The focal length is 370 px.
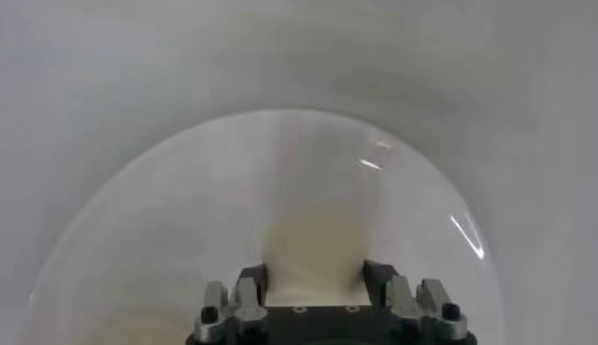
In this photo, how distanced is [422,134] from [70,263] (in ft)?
0.81

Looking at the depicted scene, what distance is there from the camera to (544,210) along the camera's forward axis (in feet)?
0.98

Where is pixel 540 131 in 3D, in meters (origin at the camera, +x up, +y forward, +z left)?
(0.033, 0.298, -0.198)

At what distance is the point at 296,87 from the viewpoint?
0.832 feet

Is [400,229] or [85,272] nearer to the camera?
[85,272]

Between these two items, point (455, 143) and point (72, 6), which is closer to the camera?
point (72, 6)

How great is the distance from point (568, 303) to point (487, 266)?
101 millimetres

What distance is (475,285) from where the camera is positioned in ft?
0.88

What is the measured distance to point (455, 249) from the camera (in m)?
0.26

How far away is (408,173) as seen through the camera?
0.25 metres

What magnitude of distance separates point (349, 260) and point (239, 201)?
3.10 inches

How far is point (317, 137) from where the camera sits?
0.790 ft

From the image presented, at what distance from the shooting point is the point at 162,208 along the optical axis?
8.78 inches

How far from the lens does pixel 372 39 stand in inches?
10.54

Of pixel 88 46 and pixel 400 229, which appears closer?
pixel 88 46

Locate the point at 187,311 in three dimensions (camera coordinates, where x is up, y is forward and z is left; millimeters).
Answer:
(-88, 229, 71)

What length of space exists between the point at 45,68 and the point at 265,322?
0.648ft
